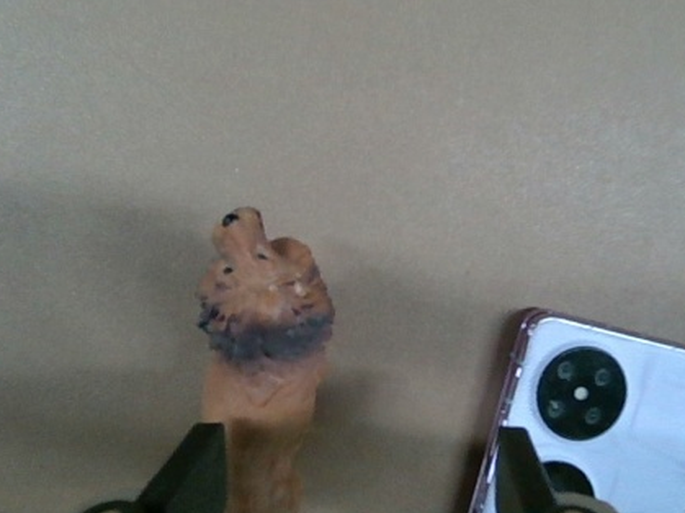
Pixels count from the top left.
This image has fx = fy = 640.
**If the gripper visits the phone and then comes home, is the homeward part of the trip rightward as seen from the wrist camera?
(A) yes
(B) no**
B

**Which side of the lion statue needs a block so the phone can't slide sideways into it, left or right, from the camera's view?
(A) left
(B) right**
B

